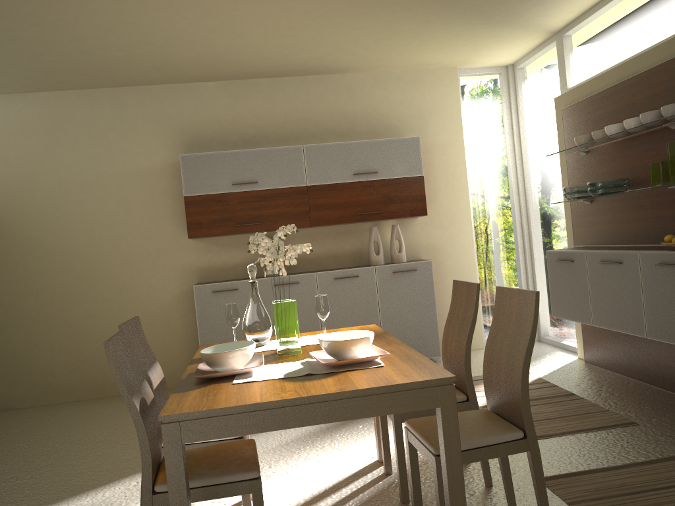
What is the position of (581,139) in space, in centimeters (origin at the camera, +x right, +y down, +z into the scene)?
(188, -88, 452)

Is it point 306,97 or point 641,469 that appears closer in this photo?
point 641,469

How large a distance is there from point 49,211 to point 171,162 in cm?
124

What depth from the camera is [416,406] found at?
2.00 m

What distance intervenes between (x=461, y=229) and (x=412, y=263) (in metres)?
0.79

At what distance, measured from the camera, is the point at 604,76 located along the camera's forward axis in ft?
15.0

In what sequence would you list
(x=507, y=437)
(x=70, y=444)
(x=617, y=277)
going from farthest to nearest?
(x=70, y=444)
(x=617, y=277)
(x=507, y=437)

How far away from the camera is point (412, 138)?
5732 millimetres

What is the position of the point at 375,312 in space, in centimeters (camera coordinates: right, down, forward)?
(37, 58, 569)

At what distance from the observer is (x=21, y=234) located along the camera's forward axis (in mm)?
5571

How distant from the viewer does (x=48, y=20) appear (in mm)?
4008

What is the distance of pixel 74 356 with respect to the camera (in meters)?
5.64

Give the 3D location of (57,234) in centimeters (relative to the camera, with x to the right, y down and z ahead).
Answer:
(-269, -17, 562)

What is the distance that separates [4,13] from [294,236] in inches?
121

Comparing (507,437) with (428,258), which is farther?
(428,258)

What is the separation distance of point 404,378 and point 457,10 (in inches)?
138

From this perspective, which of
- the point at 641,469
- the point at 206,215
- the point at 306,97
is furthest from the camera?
the point at 306,97

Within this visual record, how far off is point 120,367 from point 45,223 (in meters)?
4.04

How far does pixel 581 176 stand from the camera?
16.2ft

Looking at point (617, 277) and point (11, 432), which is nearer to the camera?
point (617, 277)

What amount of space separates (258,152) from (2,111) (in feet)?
8.07

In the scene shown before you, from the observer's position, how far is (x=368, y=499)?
291 centimetres

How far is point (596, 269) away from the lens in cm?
426
